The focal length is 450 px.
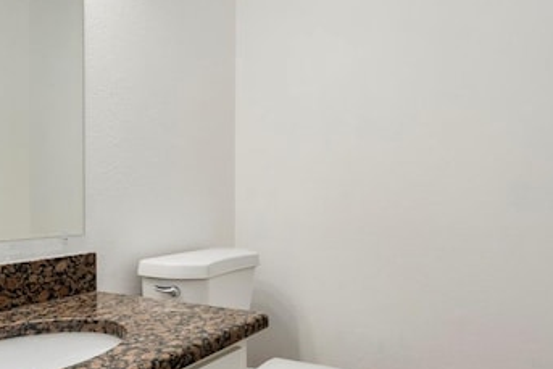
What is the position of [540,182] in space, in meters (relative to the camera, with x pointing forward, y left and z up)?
(1.42, -0.83, 0.00)

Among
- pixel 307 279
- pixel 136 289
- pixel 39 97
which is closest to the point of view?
pixel 39 97

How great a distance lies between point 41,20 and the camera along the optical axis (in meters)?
1.20

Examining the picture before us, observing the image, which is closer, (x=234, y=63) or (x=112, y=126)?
(x=112, y=126)

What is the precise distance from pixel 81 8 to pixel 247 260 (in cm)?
93

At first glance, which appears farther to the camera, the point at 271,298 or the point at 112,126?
the point at 271,298

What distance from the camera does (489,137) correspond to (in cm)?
150

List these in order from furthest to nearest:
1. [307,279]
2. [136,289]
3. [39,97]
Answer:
1. [307,279]
2. [136,289]
3. [39,97]

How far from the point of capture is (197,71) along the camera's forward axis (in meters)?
1.75

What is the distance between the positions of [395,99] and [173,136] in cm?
82

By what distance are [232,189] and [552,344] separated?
1.28m

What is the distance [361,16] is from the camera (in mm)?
1711

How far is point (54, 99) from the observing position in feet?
4.06

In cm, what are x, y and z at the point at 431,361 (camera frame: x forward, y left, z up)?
(156, -54, -62)

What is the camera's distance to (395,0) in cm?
165

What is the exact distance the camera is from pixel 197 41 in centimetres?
176

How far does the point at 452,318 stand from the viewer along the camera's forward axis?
5.02ft

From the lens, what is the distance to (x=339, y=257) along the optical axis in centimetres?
173

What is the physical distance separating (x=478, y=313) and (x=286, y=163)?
0.89m

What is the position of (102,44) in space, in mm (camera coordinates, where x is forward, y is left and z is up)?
(1369, 526, 422)

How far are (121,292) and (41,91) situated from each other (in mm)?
632

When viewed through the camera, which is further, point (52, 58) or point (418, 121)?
point (418, 121)

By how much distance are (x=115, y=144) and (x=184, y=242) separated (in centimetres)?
45
